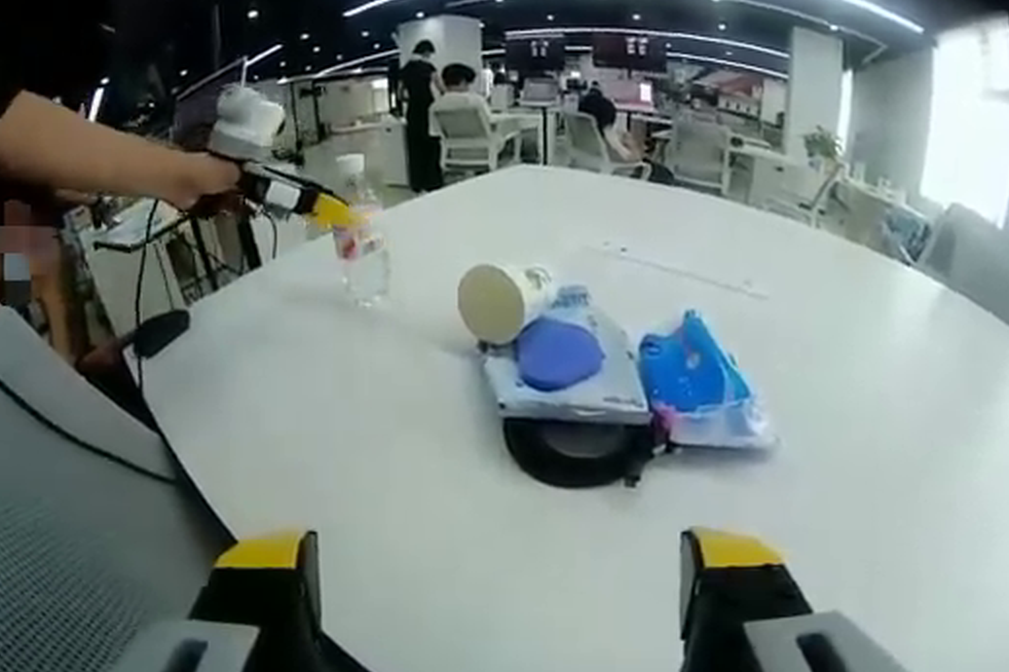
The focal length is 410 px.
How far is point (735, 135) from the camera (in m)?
2.26
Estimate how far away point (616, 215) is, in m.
0.75
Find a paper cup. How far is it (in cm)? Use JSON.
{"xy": [503, 298], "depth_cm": 34.6}
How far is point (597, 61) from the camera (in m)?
2.61
